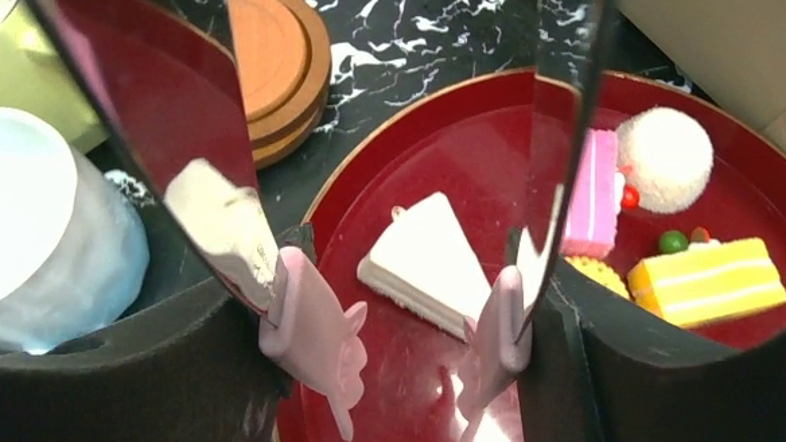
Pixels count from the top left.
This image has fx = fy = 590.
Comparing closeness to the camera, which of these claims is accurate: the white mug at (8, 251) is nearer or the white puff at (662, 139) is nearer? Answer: the white mug is nearer
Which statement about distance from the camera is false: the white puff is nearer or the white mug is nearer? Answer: the white puff is nearer
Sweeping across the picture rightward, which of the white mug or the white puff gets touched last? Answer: the white puff
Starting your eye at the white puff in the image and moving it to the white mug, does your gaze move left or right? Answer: left
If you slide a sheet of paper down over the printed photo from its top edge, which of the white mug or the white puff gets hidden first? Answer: the white puff
